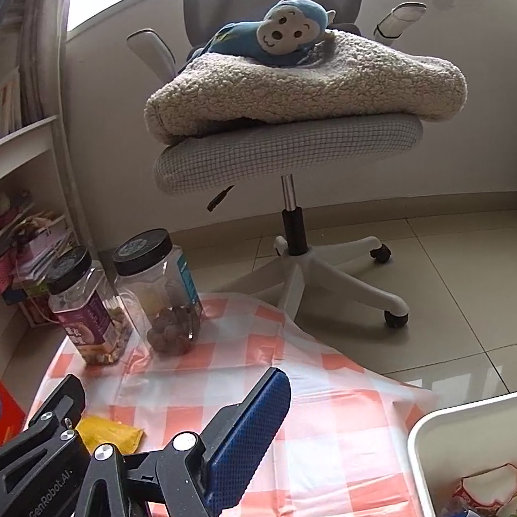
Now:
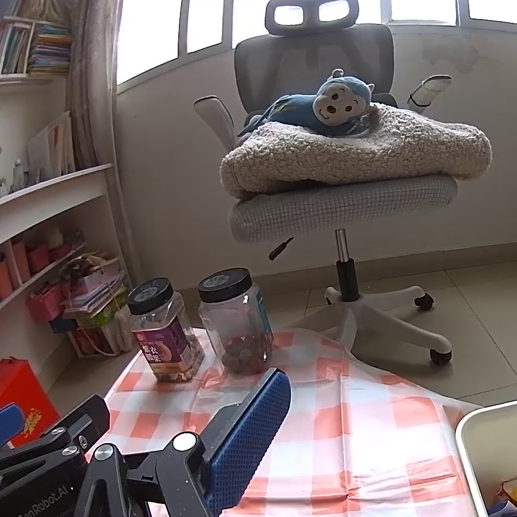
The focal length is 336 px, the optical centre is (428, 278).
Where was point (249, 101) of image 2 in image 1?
[196, 35]
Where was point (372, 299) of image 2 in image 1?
[322, 252]
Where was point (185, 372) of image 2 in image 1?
[111, 353]
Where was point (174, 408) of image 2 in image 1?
[100, 399]
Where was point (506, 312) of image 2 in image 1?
[470, 269]
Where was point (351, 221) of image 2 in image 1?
[291, 167]
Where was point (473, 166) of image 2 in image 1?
[443, 106]
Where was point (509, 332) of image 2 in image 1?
[473, 293]
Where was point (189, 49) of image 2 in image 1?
out of view
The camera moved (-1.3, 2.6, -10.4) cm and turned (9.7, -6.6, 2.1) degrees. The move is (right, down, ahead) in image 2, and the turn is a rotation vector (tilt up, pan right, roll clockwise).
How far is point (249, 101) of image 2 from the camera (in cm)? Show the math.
In image 1: (196, 35)
Lens distortion: too large to triangulate
Estimated depth ≈ 77.5 cm
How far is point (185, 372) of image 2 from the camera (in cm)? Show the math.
In image 1: (111, 353)
Lens distortion: too large to triangulate
Estimated depth ≈ 45.9 cm
